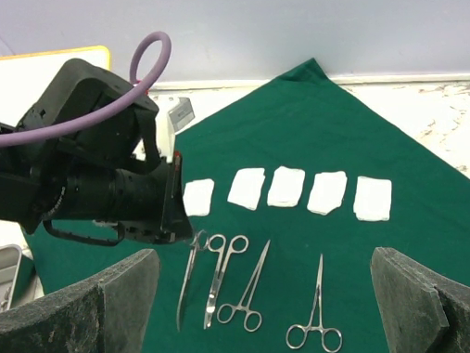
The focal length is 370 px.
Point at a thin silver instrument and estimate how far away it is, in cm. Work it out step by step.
Position in the image: (196, 245)
Opposite edges: (176, 314), (203, 230)
Size in pixels = √((203 - 176)² + (314 - 230)²) = 88 px
True size ≈ 12.6 cm
Distance from the camera = focal length × true size / size in pixels = 370 × 12.6 / 88 = 53.0 cm
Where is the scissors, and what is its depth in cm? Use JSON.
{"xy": [309, 327], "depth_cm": 43.5}
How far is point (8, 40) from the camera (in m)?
0.778
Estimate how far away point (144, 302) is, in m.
0.132
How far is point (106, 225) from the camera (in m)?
0.373
